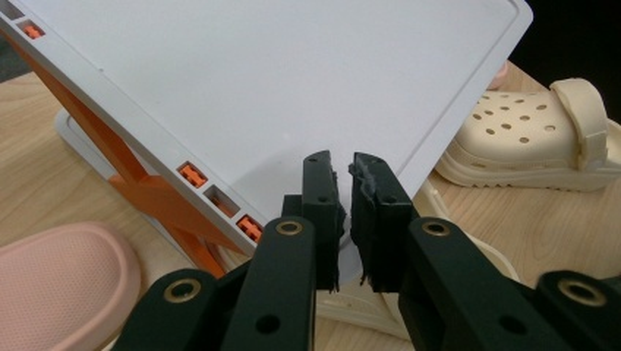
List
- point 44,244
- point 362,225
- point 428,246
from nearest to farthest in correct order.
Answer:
1. point 428,246
2. point 362,225
3. point 44,244

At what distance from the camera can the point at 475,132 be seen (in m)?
0.300

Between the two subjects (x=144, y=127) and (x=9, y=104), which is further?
(x=9, y=104)

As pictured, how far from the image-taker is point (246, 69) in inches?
4.64

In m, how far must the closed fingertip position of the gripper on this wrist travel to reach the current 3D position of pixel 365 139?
0.020

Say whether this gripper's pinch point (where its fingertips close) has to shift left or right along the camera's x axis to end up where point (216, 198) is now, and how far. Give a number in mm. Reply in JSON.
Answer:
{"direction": "left", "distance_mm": 37}

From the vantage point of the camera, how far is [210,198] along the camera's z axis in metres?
0.091

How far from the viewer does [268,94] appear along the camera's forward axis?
0.115m

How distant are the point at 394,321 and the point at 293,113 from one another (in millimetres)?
221

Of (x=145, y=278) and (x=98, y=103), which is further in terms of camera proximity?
(x=145, y=278)

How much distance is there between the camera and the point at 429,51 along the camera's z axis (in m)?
0.164

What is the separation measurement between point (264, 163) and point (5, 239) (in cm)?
25.0

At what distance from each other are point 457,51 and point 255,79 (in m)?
0.117

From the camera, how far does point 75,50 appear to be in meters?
0.097

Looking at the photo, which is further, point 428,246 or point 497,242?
point 497,242

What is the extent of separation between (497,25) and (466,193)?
197 millimetres

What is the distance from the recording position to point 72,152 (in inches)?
10.63

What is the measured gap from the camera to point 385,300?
26.9 cm

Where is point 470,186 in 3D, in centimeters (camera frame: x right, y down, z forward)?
(17.6, 1.2, 34.8)

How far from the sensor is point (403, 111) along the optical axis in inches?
5.22

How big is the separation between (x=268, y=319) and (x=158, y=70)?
0.295 feet

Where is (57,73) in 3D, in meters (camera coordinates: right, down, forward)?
(-0.077, -0.031, 0.096)

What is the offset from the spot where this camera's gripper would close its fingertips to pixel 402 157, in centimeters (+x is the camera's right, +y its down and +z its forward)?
(2.4, -0.9, 0.6)

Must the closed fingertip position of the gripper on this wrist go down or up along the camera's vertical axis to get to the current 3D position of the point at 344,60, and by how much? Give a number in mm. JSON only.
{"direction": "up", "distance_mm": 53}

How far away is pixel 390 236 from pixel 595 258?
399 mm

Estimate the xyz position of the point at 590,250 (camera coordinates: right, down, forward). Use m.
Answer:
(0.307, 0.082, 0.346)

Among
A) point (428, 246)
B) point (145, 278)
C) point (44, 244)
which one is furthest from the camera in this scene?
point (145, 278)
